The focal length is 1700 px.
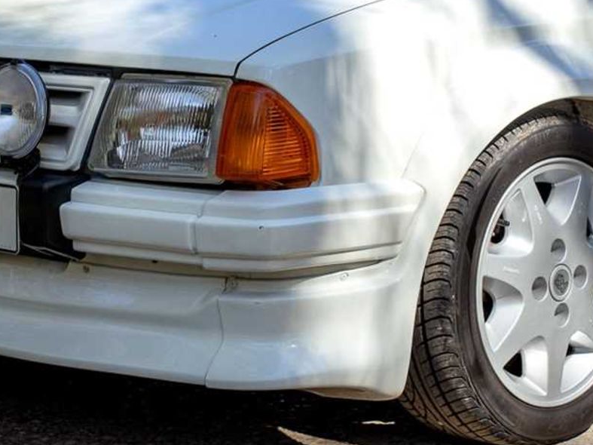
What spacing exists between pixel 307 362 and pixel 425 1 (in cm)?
78

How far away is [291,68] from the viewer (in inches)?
128

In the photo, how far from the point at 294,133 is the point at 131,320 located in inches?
19.7

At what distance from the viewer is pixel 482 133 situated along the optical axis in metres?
3.43

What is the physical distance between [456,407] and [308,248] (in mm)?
568

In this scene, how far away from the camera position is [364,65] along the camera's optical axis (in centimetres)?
330

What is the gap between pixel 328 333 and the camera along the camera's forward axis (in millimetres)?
3301

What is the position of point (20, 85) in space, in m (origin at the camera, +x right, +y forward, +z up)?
(-0.56, 3.45, 0.28)

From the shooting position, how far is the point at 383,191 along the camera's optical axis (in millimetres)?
3294

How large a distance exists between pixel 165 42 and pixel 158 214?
1.19ft

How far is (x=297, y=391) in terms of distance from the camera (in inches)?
161

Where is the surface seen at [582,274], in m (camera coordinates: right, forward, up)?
(0.64, 3.81, -0.11)

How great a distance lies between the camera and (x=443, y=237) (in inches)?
135

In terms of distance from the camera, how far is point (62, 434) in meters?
3.82

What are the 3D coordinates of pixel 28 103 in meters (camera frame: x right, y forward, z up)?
(-0.55, 3.44, 0.24)

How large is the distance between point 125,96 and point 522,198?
890mm

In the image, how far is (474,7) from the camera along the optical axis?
3.52 metres

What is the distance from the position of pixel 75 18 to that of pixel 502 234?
3.33 ft
